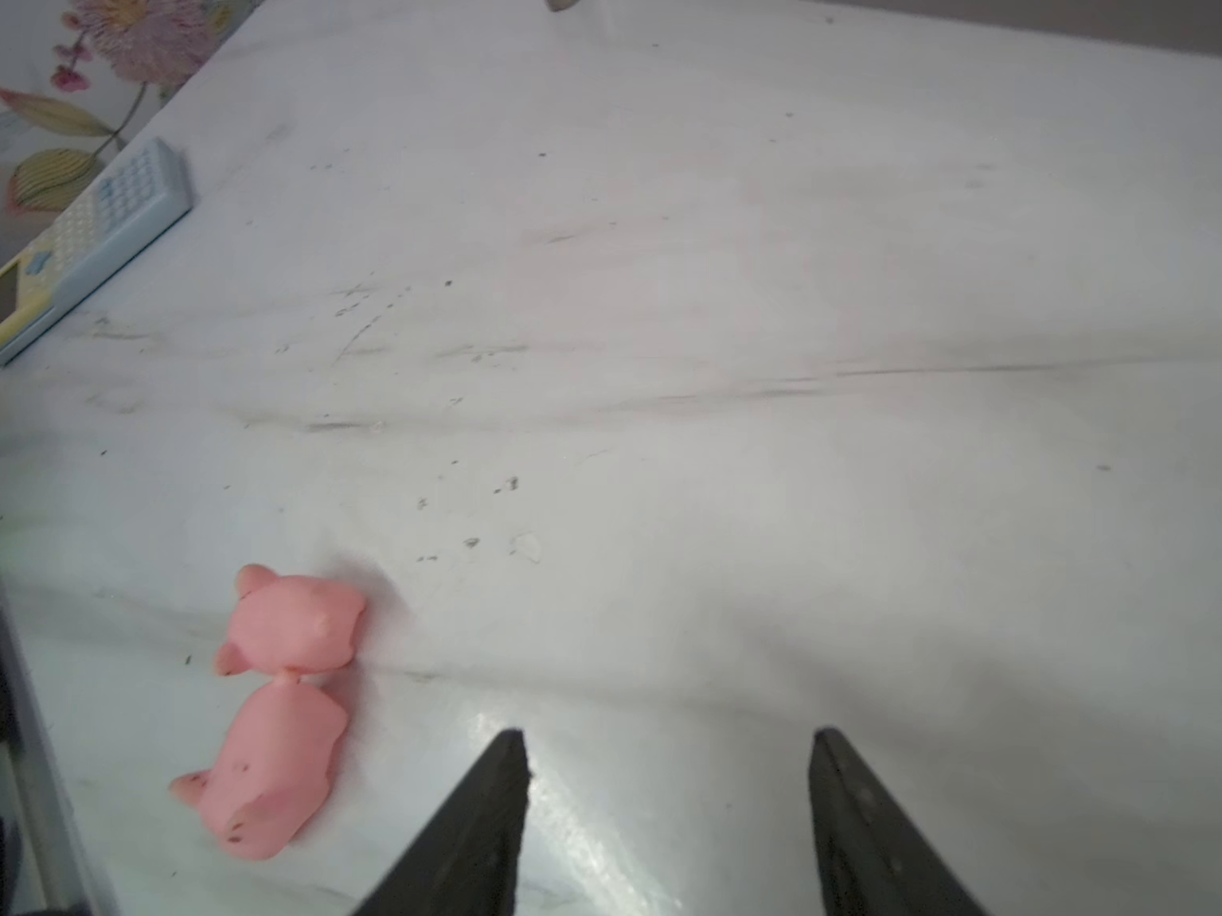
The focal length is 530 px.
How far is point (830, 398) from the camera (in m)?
0.169
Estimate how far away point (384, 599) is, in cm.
19.3
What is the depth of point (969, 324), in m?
0.164
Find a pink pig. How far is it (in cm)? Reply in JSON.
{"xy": [262, 790], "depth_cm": 15.3}
